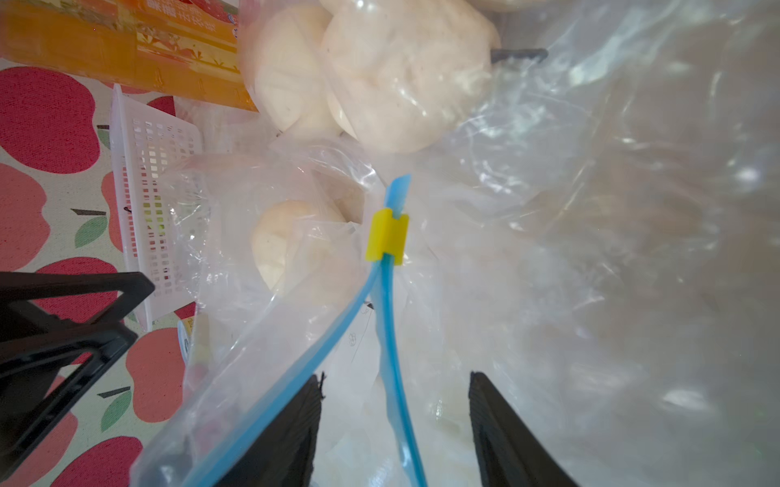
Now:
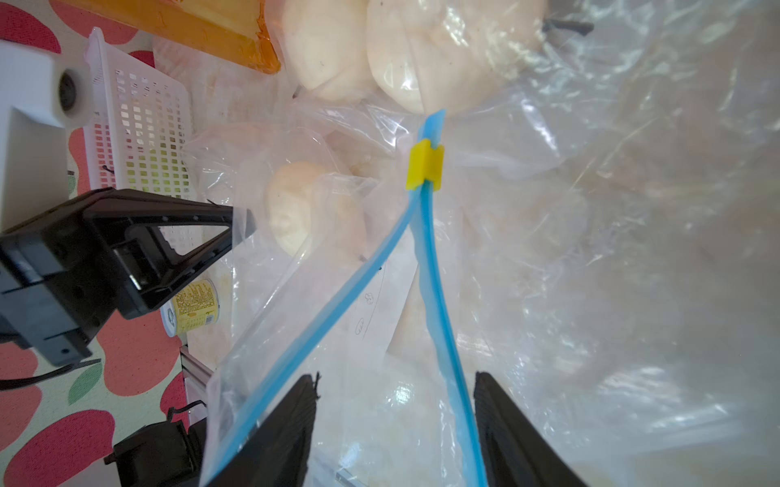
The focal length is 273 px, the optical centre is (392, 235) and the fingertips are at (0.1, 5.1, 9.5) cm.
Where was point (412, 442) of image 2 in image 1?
out of view
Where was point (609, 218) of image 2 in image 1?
[590, 259]
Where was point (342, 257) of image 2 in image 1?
[325, 295]
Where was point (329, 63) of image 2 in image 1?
[294, 108]
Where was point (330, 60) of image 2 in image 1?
[295, 105]
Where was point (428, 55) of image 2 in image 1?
[374, 100]
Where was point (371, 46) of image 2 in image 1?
[326, 91]
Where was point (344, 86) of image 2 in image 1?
[313, 127]
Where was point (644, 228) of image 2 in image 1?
[629, 270]
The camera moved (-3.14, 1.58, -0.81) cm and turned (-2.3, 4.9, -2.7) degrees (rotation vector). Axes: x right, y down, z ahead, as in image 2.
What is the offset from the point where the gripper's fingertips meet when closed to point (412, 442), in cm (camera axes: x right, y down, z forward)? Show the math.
In image 1: out of view, so can't triangulate
Depth by eye ~ 23.0 cm
Right of the camera ~ 1.7 cm
Down from the camera ~ 16.4 cm
Offset = (right, down, depth) - fingertips = (1.7, 16.4, 23.0) - (0.1, 5.1, 9.5) = (1.6, 11.3, 13.5) cm
Would closing now pinch that exact spot? no
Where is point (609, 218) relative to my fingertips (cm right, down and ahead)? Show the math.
In image 1: (590, 259)
Lens distortion: small
With the camera's turn undone = (590, 259) rotated by (2.3, -4.9, 2.7) degrees = (555, 255)
Shift in x = 555 - 609 = -54 px
Pixels from centre = 555 - 392 = 163 px
Depth = (focal length * move right - pixels from centre * move ahead) / shift = (273 * (-3.14) - 163 * (-0.81)) / (-54) = (-857.22 - (-132.03)) / (-54) = -725.19 / (-54) = 13.4 cm
Right of the camera = (x - centre x) * depth / focal length = (609 - 392) * 13.4 / 273 = 10.7 cm
Down from the camera = (y - centre y) * depth / focal length = (218 - 235) * 13.4 / 273 = -0.8 cm
Offset = (right, down, depth) - fingertips = (10.7, -0.8, 13.4) - (0.1, 5.1, 9.5) = (10.6, -5.9, 3.9) cm
Would closing now pinch that exact spot? no
